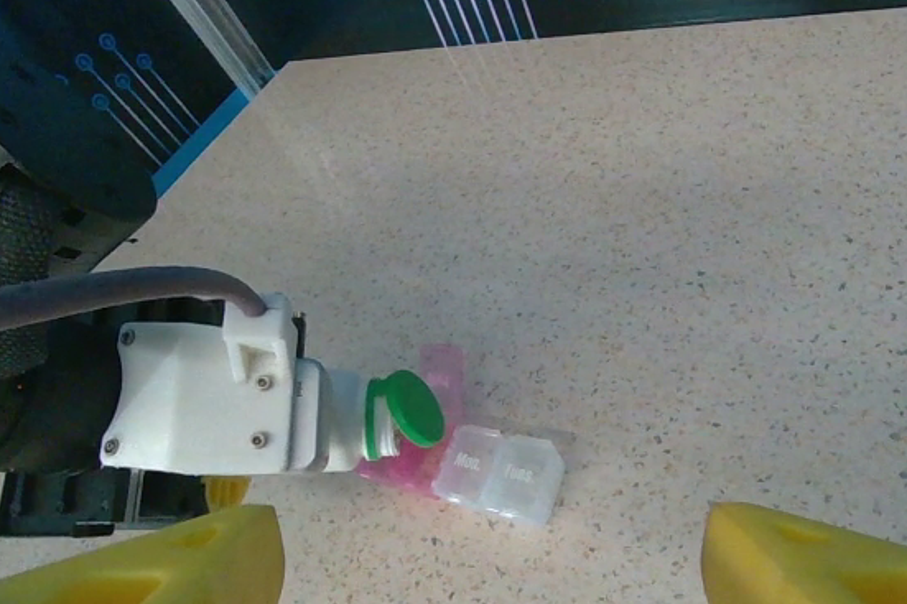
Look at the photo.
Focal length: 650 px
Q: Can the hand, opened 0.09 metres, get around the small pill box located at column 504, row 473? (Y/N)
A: Y
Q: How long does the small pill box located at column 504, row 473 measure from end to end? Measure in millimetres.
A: ~60 millimetres
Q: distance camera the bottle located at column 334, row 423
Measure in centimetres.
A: ~26.1 centimetres
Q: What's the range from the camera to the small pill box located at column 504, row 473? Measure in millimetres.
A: ~312 millimetres
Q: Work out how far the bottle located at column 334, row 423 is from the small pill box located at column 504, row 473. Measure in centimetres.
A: ~9.3 centimetres
